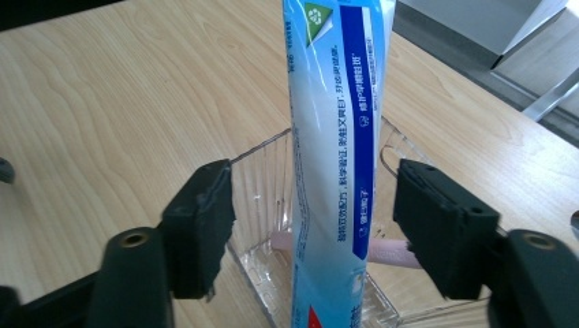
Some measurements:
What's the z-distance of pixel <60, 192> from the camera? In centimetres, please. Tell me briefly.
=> From the viewpoint of this photo, pixel <60, 192> is 23.5 centimetres away.
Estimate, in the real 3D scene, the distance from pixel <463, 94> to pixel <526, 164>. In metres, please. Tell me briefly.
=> The direct distance between pixel <463, 94> and pixel <526, 164> works out to 0.099 metres.
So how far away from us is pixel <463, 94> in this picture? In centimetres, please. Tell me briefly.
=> In camera coordinates, pixel <463, 94> has a depth of 33.4 centimetres.
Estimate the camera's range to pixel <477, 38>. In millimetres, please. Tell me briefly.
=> Pixel <477, 38> is at a depth of 1366 millimetres.
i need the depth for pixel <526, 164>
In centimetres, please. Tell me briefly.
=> Relative to the camera, pixel <526, 164> sits at a depth of 28.2 centimetres.
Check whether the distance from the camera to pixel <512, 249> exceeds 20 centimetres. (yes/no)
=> no
